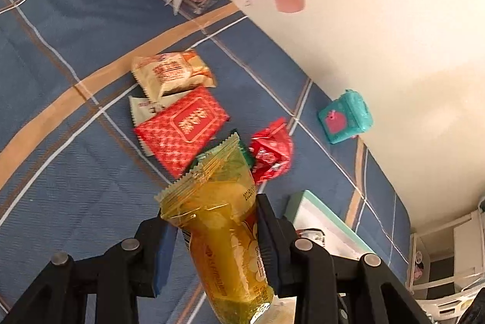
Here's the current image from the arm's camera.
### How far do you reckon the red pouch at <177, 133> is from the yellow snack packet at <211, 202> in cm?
14.5 cm.

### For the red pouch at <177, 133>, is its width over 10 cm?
Nope.

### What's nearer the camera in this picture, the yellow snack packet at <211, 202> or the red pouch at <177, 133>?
The yellow snack packet.

